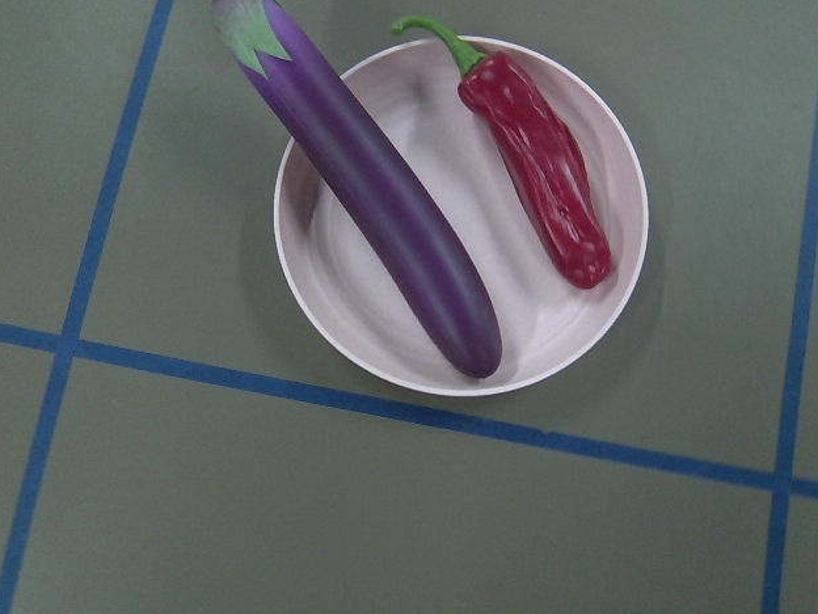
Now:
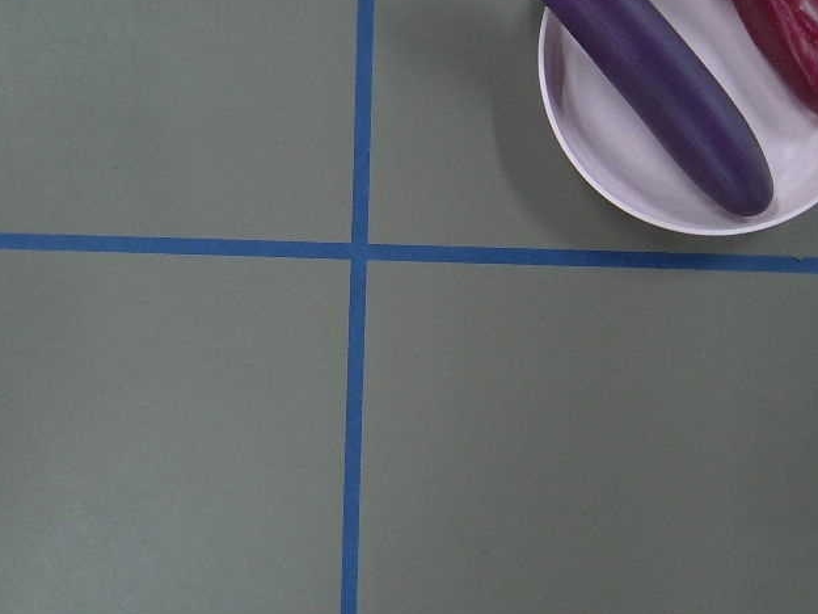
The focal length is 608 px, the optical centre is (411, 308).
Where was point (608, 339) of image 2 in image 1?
[322, 490]
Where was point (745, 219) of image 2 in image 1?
[475, 380]
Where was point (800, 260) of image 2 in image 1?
[545, 435]
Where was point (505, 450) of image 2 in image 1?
[181, 603]
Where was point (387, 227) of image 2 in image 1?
[104, 325]
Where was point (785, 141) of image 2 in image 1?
[541, 304]
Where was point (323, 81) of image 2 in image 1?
[72, 163]
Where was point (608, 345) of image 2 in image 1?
[321, 497]
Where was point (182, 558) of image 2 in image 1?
out of view
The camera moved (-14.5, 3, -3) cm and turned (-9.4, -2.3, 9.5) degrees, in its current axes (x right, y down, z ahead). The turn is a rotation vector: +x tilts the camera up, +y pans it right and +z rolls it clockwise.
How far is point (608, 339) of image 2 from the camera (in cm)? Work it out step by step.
In image 1: (322, 490)
Lens distortion: small
Without the rotation = (322, 490) rotated by (9.4, 2.3, -9.5) degrees = (371, 395)
Disparity in x = 371 − 608 = -237 px
Pixels from centre = 371 − 411 = -40 px
Depth = (focal length × move right − pixels from centre × move ahead) ÷ disparity = (608 × (-14.5) − (-40) × (-3)) ÷ (-237) = (-8816 − 120) ÷ (-237) = -8936 ÷ (-237) = 37.7 cm
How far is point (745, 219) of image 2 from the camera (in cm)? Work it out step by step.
In image 1: (475, 380)
Lens distortion: small
Without the rotation = (475, 380) rotated by (9.4, 2.3, -9.5) degrees = (502, 267)
Disparity in x = 502 − 745 = -243 px
Pixels from centre = 502 − 411 = 91 px
Depth = (focal length × move right − pixels from centre × move ahead) ÷ disparity = (608 × (-14.5) − 91 × (-3)) ÷ (-243) = (-8816 − (-273)) ÷ (-243) = -8543 ÷ (-243) = 35.2 cm
